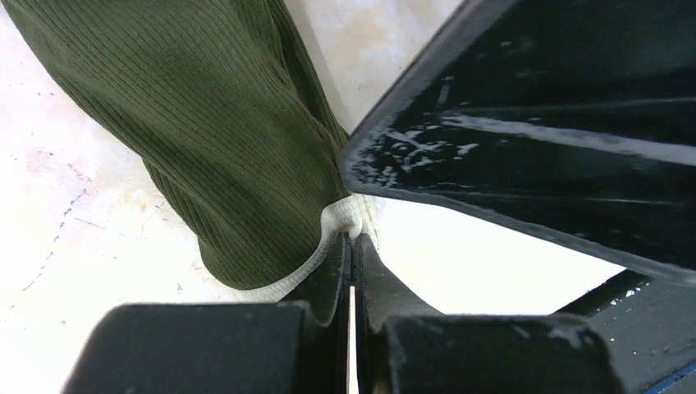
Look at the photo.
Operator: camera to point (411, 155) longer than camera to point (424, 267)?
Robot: no
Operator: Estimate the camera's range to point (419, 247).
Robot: 16.9 cm
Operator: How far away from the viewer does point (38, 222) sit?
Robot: 14.0 cm
